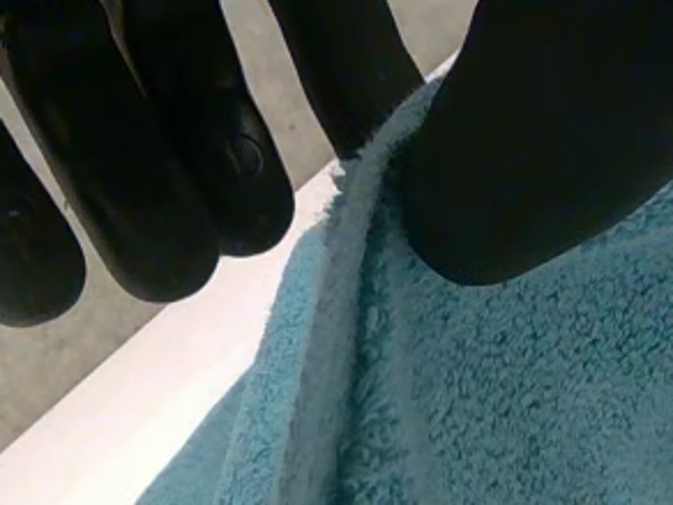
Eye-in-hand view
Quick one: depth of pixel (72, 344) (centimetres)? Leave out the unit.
61.5
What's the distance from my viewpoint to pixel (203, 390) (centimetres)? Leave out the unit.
47.5
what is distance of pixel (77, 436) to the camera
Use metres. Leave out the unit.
0.536
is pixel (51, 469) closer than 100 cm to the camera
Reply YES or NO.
YES
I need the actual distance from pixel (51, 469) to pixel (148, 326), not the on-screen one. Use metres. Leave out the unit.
0.138
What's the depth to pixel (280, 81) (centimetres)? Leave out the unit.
66.5
